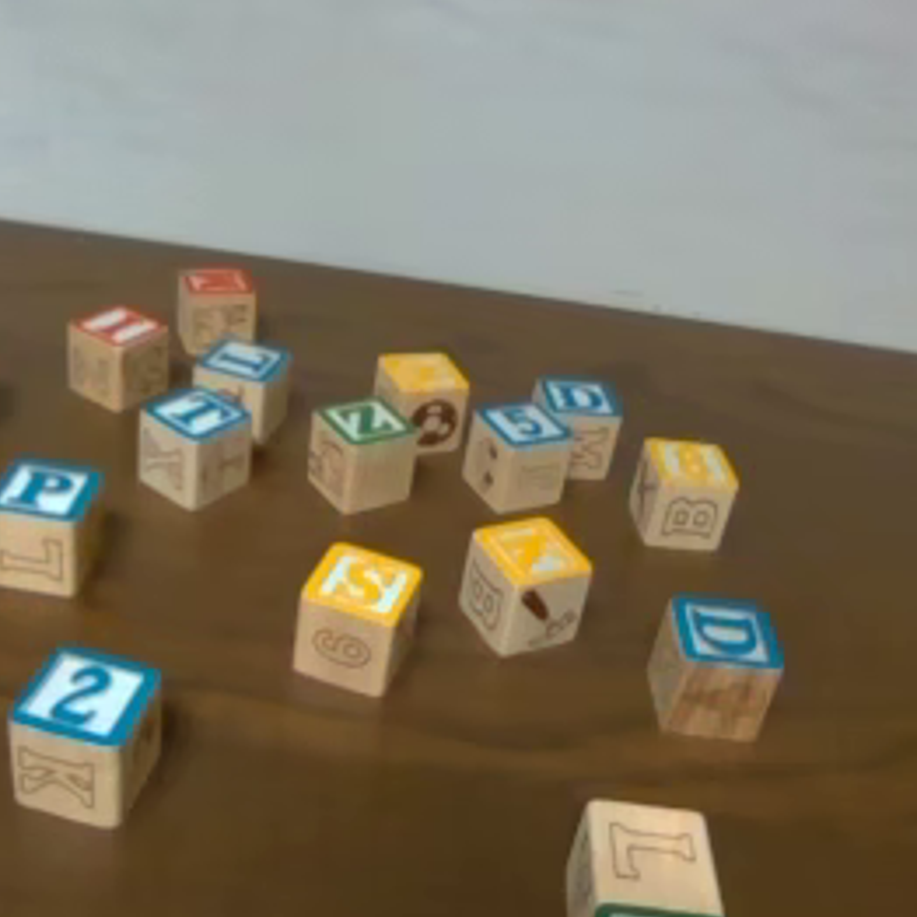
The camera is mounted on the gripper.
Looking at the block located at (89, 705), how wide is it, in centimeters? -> 4
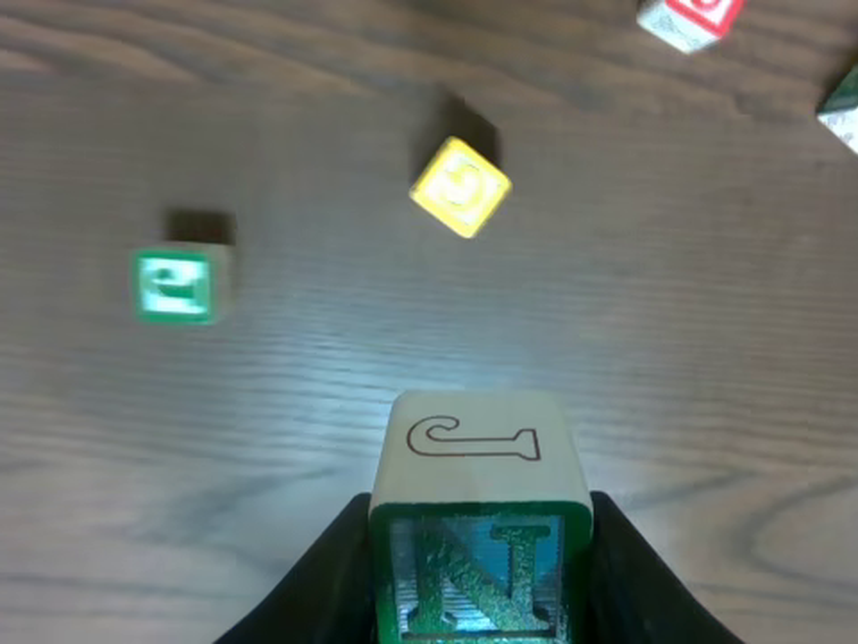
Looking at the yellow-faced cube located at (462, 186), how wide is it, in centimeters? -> 3
